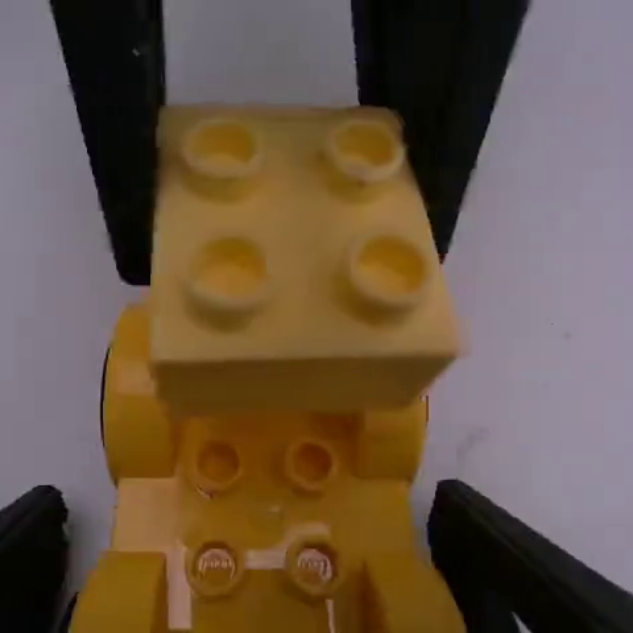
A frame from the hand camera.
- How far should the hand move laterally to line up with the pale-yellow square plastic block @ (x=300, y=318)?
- right: 0.005 meters
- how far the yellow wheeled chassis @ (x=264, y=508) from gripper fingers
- 0.013 meters
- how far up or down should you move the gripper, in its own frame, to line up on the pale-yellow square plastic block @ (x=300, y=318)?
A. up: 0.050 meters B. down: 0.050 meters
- A
